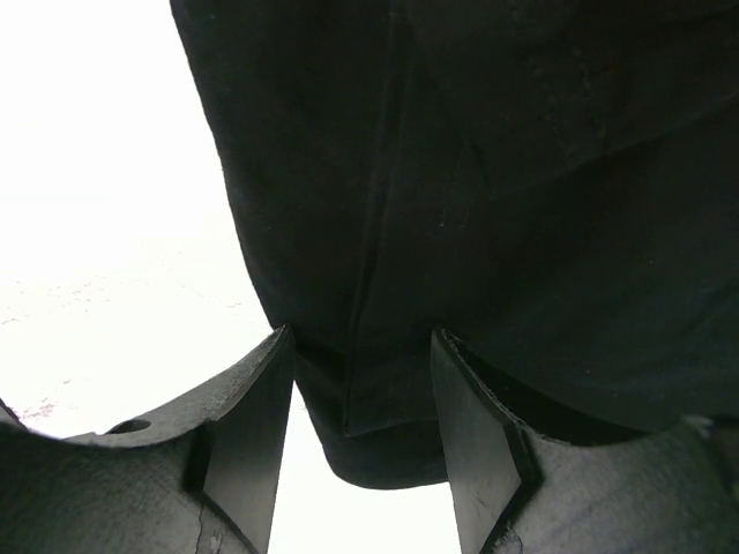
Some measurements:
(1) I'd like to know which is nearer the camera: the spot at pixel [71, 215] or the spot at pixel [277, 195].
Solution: The spot at pixel [277, 195].
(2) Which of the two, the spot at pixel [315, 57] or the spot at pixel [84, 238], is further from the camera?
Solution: The spot at pixel [84, 238].
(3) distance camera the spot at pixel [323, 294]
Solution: 13.8 cm.
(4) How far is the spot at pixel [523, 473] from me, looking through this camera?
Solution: 6.3 cm.
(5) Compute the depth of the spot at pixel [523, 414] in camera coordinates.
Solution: 7.9 cm.
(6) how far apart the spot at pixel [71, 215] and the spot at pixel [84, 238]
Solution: 0.9 cm.
